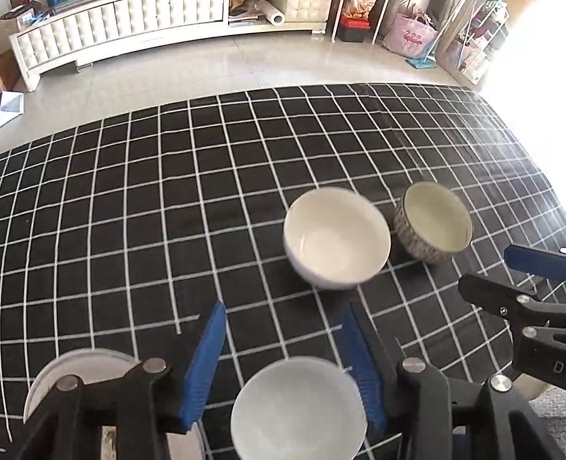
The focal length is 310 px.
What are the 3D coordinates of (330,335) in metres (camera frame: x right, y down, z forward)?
(0.051, 0.113, 0.313)

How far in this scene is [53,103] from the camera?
1068mm

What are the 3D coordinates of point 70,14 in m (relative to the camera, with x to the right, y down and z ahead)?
(-0.999, -1.007, 0.899)

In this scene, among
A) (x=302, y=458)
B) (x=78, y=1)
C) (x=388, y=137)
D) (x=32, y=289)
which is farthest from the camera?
(x=78, y=1)

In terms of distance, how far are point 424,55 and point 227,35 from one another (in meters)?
1.24

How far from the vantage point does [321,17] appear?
147.1 cm

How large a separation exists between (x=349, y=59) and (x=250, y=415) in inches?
67.46

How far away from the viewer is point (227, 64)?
1303 mm

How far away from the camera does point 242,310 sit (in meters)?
0.32

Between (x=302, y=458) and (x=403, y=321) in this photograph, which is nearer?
(x=302, y=458)

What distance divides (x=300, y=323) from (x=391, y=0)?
1.94m

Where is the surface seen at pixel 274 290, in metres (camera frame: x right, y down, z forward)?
(-0.010, 0.067, 0.332)

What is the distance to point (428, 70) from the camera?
63.14 inches

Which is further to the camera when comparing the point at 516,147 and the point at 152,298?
the point at 516,147

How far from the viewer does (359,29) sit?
4.984 feet

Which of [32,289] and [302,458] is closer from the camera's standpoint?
[302,458]

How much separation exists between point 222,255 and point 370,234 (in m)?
0.17

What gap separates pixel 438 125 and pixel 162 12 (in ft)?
4.52

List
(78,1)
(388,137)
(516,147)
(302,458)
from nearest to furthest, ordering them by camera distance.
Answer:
(302,458) → (388,137) → (516,147) → (78,1)

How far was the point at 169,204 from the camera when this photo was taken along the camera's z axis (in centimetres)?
37.0

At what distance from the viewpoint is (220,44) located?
55.27 inches

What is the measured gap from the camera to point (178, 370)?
0.08 m

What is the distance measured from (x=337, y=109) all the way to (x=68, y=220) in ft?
1.53
